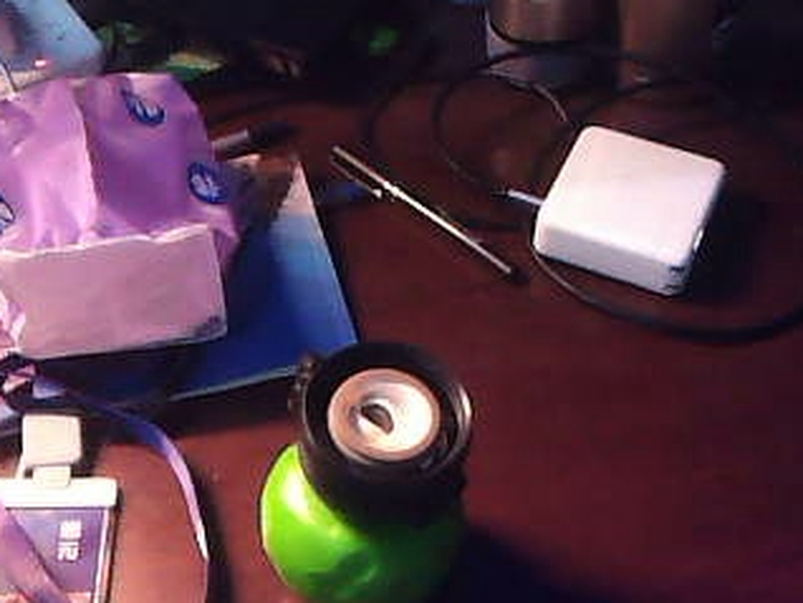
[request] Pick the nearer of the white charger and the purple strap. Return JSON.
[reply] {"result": "purple strap"}
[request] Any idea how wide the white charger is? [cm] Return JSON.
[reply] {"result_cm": 7.9}
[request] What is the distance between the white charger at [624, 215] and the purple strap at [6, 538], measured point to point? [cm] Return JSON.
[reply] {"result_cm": 33.4}
